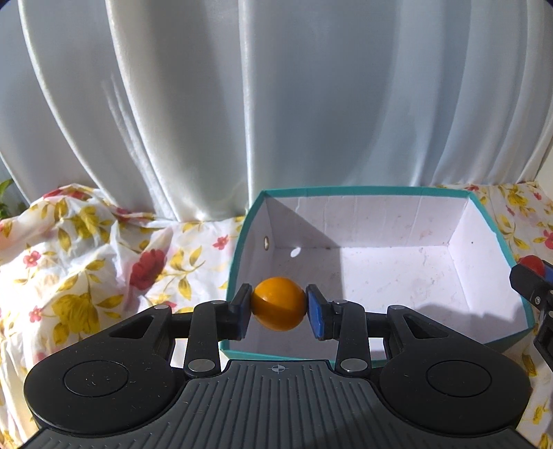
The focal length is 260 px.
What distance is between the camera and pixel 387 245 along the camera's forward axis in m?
0.359

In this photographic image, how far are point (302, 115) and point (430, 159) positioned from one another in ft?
0.824

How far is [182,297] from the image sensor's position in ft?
1.125

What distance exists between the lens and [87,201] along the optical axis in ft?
1.252

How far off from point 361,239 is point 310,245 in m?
0.074

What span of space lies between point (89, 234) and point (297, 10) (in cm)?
46.1

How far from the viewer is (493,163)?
0.392 m

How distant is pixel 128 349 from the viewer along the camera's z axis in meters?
0.060

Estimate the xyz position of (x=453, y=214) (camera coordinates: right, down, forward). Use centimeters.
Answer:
(24.6, -1.9, 30.0)

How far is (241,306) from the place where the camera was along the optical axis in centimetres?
10.6

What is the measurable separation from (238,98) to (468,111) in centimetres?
37.8

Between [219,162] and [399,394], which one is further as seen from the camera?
[219,162]

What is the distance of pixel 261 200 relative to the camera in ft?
1.032

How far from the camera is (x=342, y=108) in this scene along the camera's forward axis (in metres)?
0.332

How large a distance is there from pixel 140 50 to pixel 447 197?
431 millimetres

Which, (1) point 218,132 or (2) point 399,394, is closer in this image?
(2) point 399,394

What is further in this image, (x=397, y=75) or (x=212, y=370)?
(x=397, y=75)

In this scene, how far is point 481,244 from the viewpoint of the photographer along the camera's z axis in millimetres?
251

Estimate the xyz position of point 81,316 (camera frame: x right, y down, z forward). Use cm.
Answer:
(-27.1, 12.3, 26.8)

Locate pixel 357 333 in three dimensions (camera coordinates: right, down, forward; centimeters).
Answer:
(2.6, 3.4, 7.7)

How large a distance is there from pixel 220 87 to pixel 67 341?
0.398 metres

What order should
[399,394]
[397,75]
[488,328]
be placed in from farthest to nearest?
[397,75] → [488,328] → [399,394]

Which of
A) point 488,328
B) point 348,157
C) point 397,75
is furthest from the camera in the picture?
point 348,157
